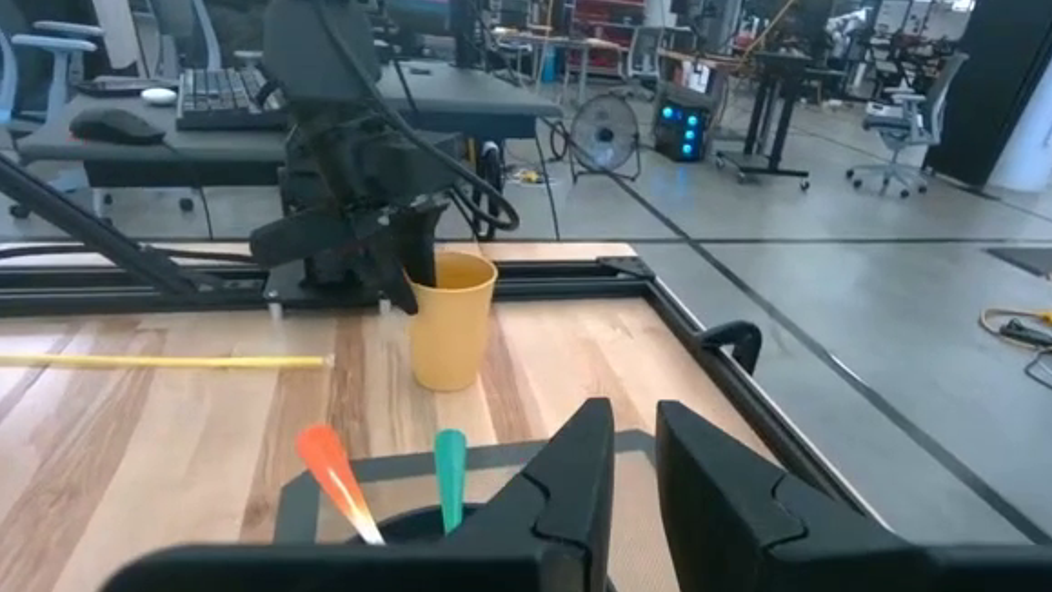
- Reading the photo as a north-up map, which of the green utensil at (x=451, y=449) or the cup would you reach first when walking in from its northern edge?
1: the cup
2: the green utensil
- 1: the cup
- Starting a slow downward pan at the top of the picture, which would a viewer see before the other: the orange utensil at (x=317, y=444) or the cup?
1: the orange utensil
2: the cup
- 2: the cup
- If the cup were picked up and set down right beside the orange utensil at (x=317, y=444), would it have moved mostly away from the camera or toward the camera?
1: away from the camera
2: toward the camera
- 2: toward the camera
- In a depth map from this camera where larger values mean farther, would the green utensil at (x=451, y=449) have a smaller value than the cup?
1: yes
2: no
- 1: yes
